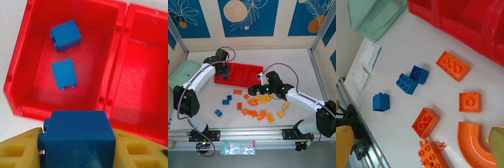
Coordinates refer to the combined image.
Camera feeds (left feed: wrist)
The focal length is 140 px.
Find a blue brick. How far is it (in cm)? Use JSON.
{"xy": [79, 138], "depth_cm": 7.4}
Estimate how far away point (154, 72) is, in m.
0.239
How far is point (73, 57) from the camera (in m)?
0.241
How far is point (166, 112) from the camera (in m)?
0.214
